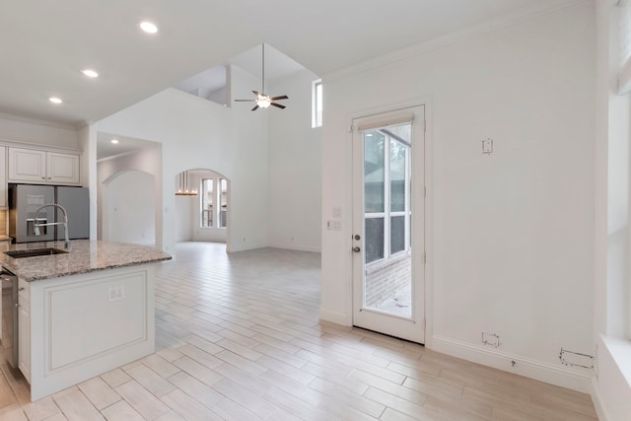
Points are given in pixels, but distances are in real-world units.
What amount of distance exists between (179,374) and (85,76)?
332 centimetres

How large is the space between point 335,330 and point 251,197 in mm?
6855

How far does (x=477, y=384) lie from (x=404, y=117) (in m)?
2.34

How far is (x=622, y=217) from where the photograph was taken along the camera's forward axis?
5.87 ft

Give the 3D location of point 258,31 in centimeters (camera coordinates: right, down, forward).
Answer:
(-49, -154, 252)

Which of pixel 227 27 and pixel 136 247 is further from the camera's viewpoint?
pixel 136 247

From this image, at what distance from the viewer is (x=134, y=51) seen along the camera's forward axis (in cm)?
283

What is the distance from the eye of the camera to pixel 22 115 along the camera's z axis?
4602mm

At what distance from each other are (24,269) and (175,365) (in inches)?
54.1

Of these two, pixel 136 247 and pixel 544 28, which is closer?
pixel 544 28

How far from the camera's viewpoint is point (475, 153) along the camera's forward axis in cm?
254

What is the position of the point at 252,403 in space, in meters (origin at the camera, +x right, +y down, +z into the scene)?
(-0.44, 1.36, 2.06)

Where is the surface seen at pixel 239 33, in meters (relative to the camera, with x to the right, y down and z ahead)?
(-0.66, -1.54, 2.55)

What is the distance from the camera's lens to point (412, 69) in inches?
113

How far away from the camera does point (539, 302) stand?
230 cm

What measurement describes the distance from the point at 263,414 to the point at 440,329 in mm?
1712

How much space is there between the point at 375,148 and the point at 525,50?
4.81 feet

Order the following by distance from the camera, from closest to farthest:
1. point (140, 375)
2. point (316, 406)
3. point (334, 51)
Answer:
point (316, 406)
point (140, 375)
point (334, 51)

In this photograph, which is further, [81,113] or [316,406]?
[81,113]

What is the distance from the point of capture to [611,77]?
1802mm

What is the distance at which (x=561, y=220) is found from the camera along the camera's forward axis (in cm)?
222

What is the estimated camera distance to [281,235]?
9711 millimetres

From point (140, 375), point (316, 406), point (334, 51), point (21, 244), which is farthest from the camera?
point (21, 244)
